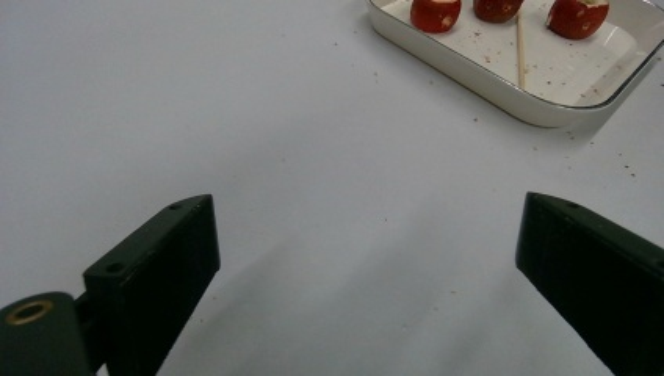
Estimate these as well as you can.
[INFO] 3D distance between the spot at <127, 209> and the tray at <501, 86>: 173 millimeters
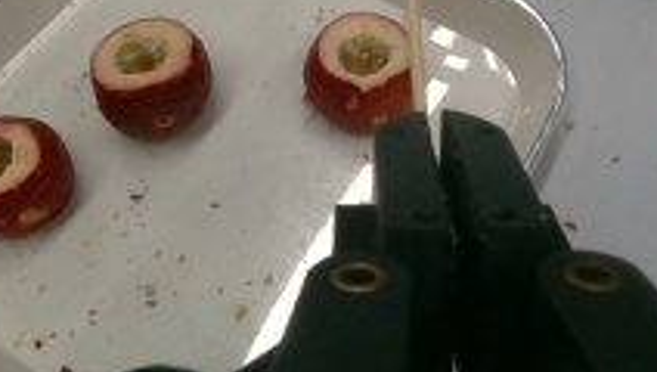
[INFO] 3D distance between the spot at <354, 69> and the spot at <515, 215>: 105 millimeters
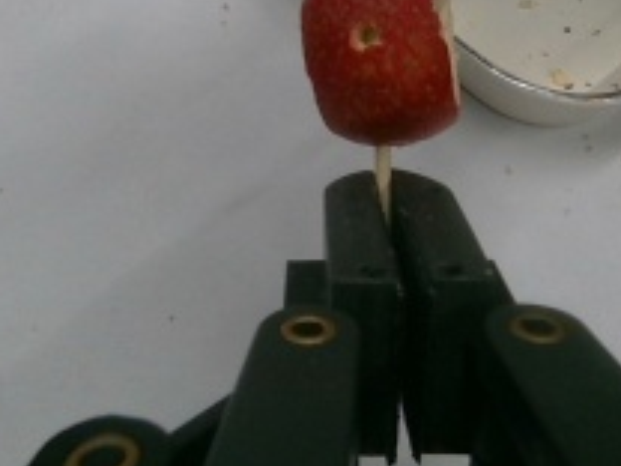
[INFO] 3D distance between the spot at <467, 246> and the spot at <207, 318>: 69 millimeters
